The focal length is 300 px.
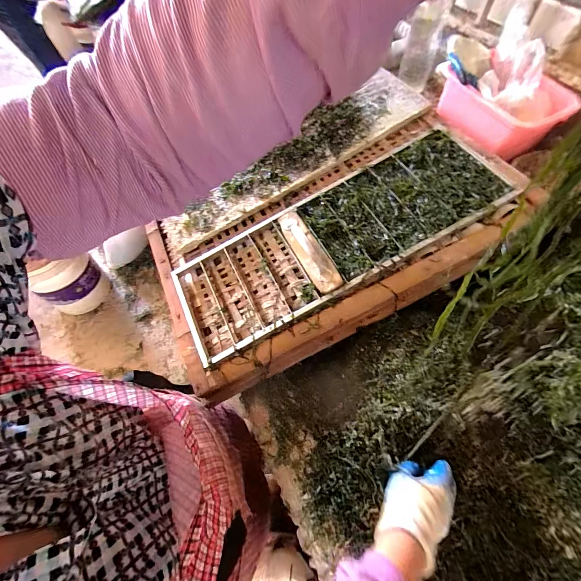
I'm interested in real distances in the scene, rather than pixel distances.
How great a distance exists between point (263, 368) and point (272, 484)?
2.775 ft

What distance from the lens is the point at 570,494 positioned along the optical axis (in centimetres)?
47.6

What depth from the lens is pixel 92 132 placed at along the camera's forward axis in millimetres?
160

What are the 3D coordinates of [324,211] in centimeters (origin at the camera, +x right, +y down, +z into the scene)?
(7.7, -17.8, 67.2)

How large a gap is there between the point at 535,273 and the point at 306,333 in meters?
0.454

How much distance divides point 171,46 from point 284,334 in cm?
49.6

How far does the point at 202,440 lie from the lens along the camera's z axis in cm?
41.4

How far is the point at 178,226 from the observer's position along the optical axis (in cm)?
76.4

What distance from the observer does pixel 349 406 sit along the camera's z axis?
574 millimetres

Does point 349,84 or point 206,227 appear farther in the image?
point 206,227

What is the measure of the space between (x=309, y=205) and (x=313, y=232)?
0.070 meters

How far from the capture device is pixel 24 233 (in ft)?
0.522

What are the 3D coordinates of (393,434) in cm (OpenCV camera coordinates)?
(17.1, 23.9, 49.7)

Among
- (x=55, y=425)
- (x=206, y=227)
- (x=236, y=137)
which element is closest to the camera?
(x=236, y=137)

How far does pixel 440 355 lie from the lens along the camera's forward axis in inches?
20.98

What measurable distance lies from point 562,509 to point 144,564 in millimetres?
614

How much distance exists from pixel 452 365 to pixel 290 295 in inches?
12.81

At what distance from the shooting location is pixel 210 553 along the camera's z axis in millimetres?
233

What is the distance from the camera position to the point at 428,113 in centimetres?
75.8

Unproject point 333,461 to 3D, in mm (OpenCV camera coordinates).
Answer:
(78, 311, 544)

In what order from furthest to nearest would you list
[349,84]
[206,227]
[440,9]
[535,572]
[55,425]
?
[440,9]
[206,227]
[535,572]
[55,425]
[349,84]

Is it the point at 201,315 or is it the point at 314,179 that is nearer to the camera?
the point at 201,315

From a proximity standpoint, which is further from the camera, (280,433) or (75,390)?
(280,433)
